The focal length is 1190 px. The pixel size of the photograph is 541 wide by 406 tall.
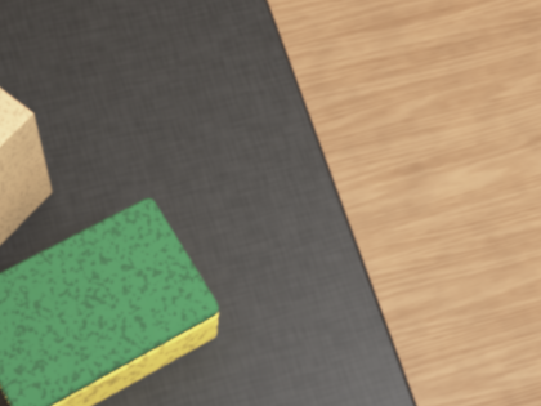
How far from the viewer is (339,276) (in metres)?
0.52

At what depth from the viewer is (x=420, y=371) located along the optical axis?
4.626 ft

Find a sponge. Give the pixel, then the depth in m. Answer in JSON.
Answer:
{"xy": [89, 316], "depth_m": 0.467}

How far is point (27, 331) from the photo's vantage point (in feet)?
1.52

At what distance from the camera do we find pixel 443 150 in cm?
153.7

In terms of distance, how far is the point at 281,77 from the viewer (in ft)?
1.83

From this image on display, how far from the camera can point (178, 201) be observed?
20.79 inches
